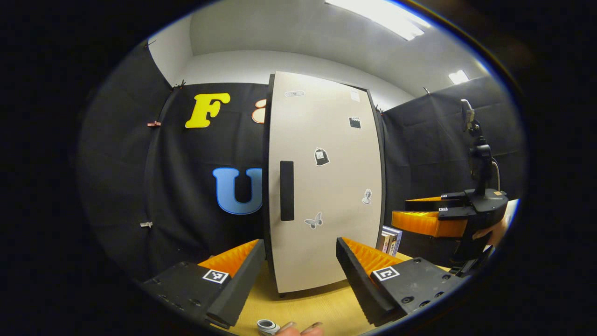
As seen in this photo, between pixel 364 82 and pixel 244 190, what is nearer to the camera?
pixel 244 190

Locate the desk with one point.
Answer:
(317, 308)

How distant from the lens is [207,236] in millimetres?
697

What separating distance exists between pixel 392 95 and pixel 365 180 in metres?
1.936

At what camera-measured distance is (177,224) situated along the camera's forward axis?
65.1 cm

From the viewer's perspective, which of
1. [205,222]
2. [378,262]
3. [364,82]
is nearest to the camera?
[378,262]

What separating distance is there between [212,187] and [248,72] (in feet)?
3.414

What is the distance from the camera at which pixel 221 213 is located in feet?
2.418

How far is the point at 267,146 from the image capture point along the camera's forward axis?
394 millimetres

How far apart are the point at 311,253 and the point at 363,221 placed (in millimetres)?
198

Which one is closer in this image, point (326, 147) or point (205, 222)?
point (326, 147)

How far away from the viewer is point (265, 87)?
929 millimetres

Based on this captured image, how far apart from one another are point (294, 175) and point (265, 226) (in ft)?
0.574

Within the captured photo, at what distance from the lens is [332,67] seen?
1291mm

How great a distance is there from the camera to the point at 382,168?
433 millimetres

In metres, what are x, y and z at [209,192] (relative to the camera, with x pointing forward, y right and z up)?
(0.733, -0.498, -0.139)

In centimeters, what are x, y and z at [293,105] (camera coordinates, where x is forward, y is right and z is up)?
(41.9, -1.2, 22.5)

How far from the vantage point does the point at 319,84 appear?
1.454ft
